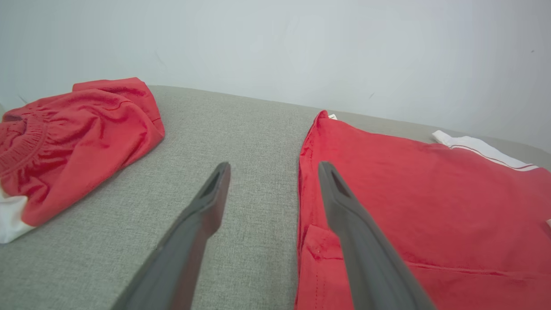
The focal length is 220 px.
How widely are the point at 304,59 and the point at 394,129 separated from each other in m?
0.296

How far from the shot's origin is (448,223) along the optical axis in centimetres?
22.1

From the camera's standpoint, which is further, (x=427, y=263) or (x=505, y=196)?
(x=505, y=196)

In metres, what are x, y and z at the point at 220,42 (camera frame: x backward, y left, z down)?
(-0.552, 0.139, -0.288)

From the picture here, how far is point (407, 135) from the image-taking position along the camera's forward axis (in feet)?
1.303

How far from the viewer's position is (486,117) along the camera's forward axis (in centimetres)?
64.6

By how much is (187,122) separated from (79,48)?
0.526m

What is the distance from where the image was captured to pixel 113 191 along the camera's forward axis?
0.198 m

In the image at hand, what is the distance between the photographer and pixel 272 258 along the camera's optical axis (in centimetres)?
17.3

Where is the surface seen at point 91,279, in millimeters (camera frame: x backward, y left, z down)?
(-143, 134, 90)

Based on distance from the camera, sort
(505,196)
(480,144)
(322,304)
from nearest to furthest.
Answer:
(322,304) → (505,196) → (480,144)

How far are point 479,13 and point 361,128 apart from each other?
461mm

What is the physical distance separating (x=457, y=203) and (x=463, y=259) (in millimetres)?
80

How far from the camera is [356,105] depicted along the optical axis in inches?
25.08

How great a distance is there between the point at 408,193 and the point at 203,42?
1.850 ft

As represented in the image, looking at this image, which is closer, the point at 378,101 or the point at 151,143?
the point at 151,143

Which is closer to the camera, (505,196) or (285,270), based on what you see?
(285,270)

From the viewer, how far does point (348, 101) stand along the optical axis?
632 mm

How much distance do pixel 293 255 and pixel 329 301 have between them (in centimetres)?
4.4

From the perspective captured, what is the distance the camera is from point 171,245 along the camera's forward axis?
2.54 inches

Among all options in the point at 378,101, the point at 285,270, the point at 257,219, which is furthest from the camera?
the point at 378,101

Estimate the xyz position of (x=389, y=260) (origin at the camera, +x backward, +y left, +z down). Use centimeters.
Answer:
(-6.0, -3.3, 3.0)

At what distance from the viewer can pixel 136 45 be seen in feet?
1.813
